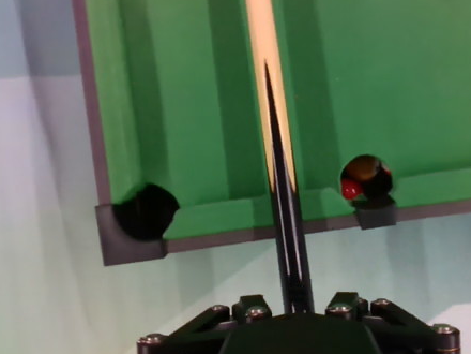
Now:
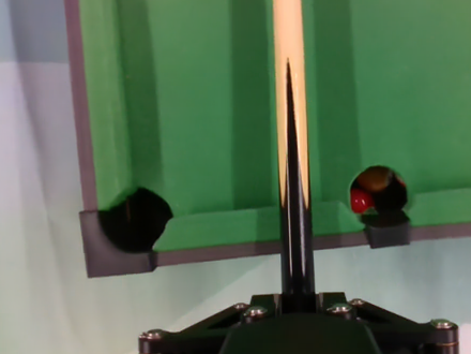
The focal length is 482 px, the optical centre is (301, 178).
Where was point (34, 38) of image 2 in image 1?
[46, 53]
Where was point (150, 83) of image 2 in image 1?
[154, 88]
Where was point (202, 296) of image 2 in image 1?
[209, 285]
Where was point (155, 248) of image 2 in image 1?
[165, 236]
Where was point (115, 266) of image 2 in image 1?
[129, 254]
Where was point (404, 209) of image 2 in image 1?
[389, 193]
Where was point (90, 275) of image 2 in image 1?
[106, 263]
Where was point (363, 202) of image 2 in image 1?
[353, 190]
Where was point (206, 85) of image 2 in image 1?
[205, 88]
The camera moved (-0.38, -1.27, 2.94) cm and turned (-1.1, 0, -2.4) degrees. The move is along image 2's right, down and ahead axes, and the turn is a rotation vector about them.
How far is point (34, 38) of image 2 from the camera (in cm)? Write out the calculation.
Match in image 1: (46, 53)
Lens distortion: small
Corrected for the turn = (46, 53) rotated by (1.1, 0, 2.4) degrees = (50, 32)
Disparity in x = 50 - 34 = 16 px
Pixels from centre = 50 - 301 = -251 px
Depth = (focal length × move right - pixels from centre × move ahead) / disparity = (482 × (-0.38) - (-251) × 2.94) / 16 = (-183.16 - (-737.94)) / 16 = 554.78 / 16 = 34.7 cm
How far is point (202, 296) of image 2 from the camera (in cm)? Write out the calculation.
Match in image 1: (209, 285)
Lens distortion: small
Corrected for the turn = (209, 285) rotated by (1.1, 0, 2.4) degrees = (205, 271)
Disparity in y = 271 - 296 = -25 px
Pixels from centre = 271 - 178 = 93 px
Depth = (focal length × move down - pixels from centre × move ahead) / disparity = (482 × (-1.27) - 93 × 2.94) / (-25) = (-612.14 - 273.42) / (-25) = -885.56 / (-25) = 35.4 cm
